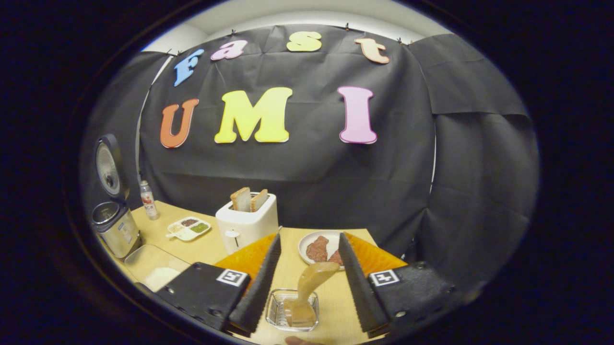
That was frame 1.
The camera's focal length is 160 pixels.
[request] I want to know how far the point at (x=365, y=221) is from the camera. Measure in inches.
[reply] From the look of it, the point at (x=365, y=221) is 26.0in from the camera.
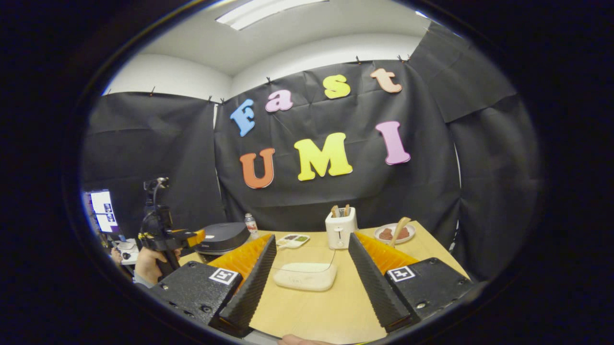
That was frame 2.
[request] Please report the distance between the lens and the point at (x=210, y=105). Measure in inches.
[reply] The camera is separated from the point at (x=210, y=105) by 46.1in.
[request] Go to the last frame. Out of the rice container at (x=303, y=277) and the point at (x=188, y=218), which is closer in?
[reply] Measured from the camera, the closer of the rice container at (x=303, y=277) and the point at (x=188, y=218) is the rice container at (x=303, y=277).
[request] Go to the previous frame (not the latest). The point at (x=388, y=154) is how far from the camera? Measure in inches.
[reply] The z-distance from the camera to the point at (x=388, y=154) is 24.0in.
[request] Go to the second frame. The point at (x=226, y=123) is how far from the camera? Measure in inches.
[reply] The point at (x=226, y=123) appears at a camera distance of 47.6in.
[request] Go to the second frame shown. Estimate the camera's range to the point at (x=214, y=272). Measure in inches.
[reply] From the look of it, the point at (x=214, y=272) is 2.6in from the camera.
